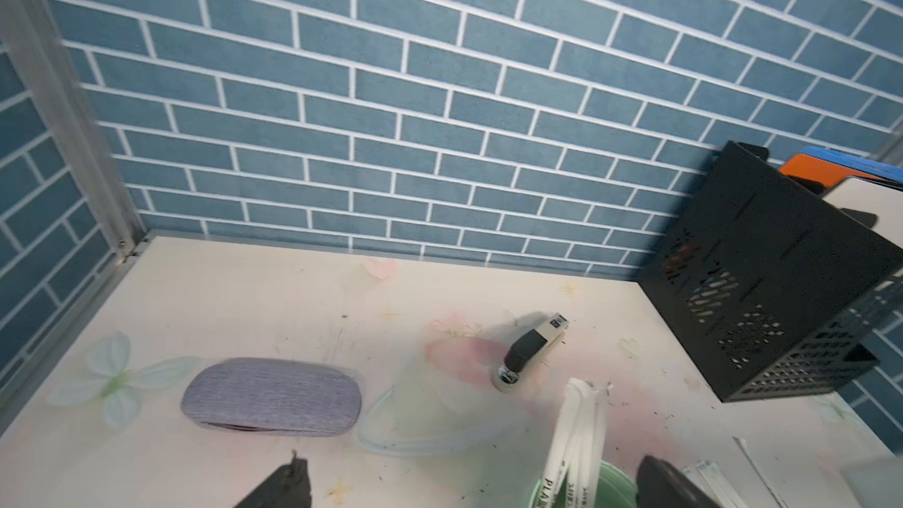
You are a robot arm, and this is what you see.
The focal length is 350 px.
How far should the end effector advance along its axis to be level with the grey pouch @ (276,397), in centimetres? 19.1 centimetres more.
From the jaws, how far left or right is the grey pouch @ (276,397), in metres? It's 0.191 metres to the left.
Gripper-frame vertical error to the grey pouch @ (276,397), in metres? Go 0.172 metres down.
